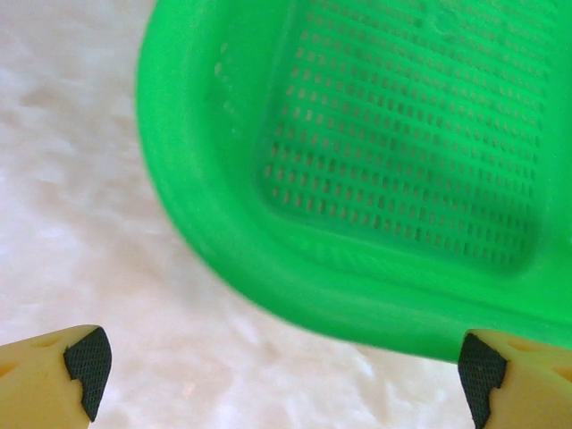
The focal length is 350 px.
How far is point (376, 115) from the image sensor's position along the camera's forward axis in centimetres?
20.9

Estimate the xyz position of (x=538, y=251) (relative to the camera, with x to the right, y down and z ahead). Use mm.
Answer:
(167, 22, 225)

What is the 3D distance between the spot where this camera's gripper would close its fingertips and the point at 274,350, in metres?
0.095

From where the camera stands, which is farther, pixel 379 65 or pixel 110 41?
pixel 379 65

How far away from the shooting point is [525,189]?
228mm

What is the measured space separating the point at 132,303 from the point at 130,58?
0.414ft

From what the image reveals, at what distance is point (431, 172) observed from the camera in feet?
0.700

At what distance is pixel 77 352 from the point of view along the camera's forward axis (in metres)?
0.082

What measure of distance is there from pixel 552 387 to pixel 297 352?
0.133m

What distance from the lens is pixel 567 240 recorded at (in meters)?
0.230

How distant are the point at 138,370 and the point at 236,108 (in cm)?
13.9

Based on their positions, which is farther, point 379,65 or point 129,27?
point 379,65

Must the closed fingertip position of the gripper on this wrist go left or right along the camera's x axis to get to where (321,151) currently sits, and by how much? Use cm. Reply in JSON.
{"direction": "right", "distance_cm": 2.2}

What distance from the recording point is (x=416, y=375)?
197 millimetres

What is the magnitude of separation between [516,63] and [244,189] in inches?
8.23

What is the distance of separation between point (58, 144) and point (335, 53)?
159 mm

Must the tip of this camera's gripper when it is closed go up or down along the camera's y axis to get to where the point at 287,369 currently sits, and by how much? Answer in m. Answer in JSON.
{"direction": "down", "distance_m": 0.045}

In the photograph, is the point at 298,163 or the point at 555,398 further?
the point at 298,163

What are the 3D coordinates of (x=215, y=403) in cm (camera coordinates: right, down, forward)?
(-3.2, 9.2, 17.3)

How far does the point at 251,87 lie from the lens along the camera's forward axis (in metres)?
0.191

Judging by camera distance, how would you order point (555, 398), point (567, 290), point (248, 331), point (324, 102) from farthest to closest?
point (567, 290) → point (324, 102) → point (248, 331) → point (555, 398)

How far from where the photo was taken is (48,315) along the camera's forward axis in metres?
0.161

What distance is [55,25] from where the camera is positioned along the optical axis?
0.581ft

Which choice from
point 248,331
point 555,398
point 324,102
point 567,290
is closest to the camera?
point 555,398

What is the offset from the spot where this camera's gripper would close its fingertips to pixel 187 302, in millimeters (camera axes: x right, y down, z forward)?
(-47, 8, 82)

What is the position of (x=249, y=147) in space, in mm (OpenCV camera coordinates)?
(-16, -38, 188)

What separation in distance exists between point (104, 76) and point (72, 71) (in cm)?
1.5
